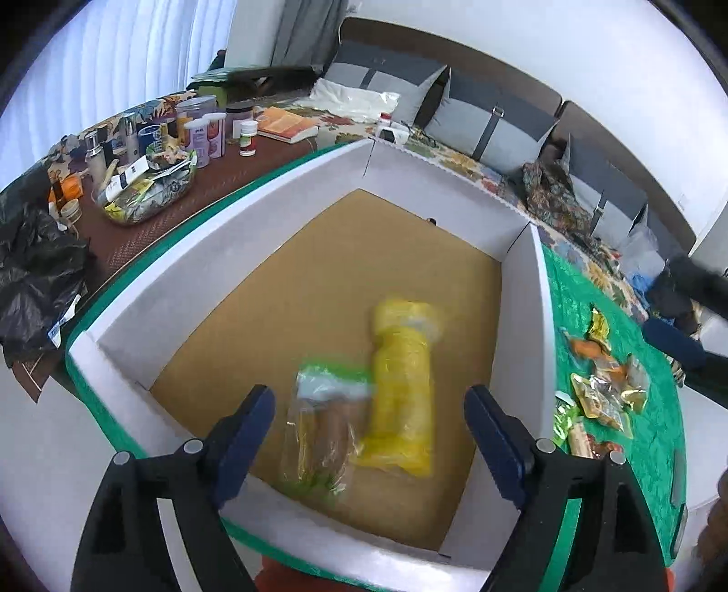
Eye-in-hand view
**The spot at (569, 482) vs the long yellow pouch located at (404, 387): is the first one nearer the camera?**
Yes

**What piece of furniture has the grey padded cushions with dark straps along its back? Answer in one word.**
Sofa

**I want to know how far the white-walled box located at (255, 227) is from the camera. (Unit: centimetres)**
Close to 24.8 cm.

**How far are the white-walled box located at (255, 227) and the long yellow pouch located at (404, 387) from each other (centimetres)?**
20.2 cm

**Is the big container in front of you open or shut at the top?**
It is open at the top.

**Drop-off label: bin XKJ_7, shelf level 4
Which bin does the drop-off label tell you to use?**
Bin XKJ_7

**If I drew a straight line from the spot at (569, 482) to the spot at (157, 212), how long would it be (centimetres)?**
Estimated: 62.1 cm.

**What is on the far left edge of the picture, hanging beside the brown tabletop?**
A black plastic bag

